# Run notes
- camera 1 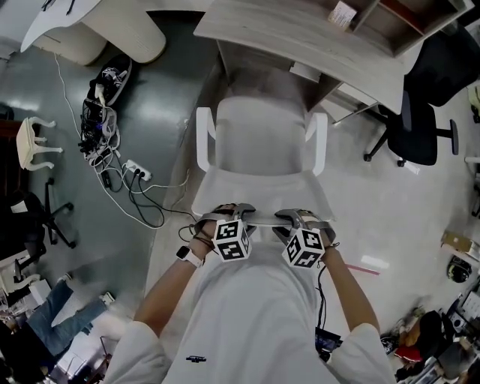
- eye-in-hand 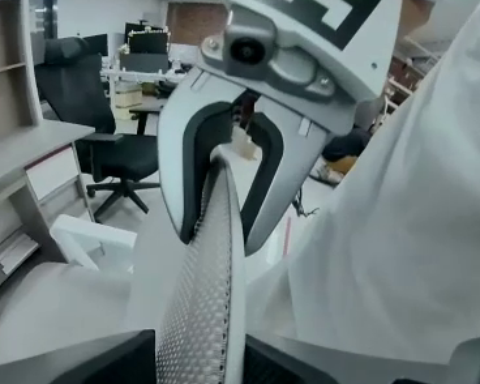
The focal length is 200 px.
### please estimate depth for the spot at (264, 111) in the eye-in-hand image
11.8 cm

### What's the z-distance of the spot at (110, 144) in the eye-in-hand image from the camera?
75.7 cm

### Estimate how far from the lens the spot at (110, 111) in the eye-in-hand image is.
115.6 cm

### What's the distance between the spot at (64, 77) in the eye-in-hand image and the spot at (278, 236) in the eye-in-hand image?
170.7 cm

